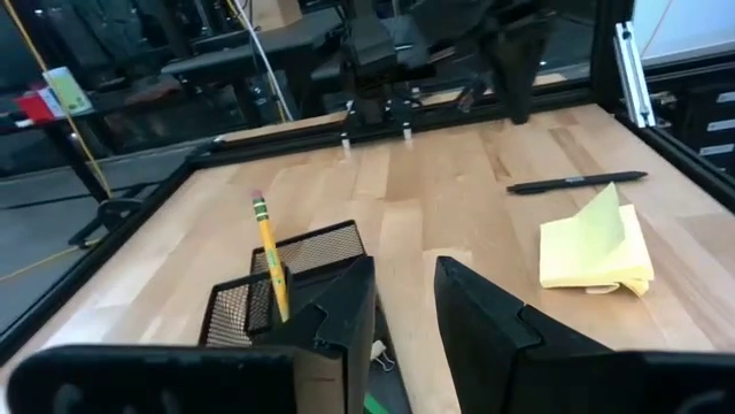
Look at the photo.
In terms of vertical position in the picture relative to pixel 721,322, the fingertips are further up.
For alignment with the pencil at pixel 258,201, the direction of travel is left.
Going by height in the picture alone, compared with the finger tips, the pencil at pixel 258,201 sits higher.
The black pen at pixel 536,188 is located 37 centimetres from the end effector's fingertips.
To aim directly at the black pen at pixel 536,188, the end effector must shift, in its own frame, down.
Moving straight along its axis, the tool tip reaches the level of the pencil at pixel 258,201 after 13 centimetres.
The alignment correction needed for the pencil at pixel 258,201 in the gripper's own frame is 8 centimetres to the left and 2 centimetres down.
